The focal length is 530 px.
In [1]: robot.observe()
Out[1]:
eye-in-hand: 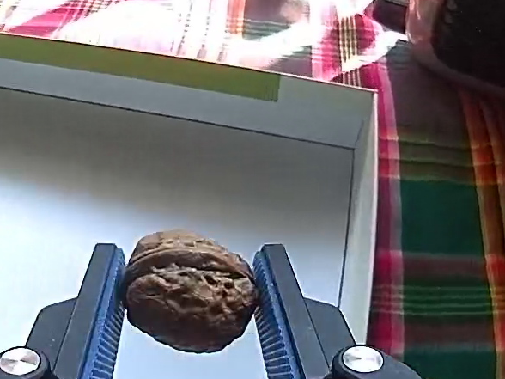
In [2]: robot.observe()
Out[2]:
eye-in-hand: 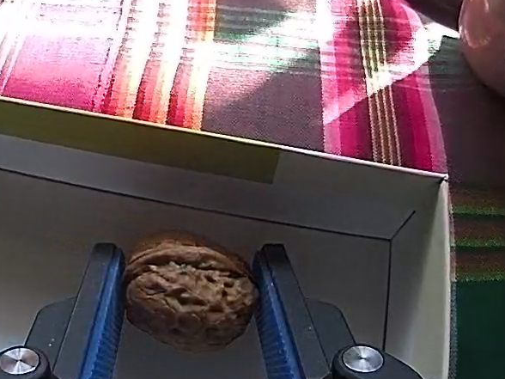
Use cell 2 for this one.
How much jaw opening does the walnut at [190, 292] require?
About 1.1 inches across.
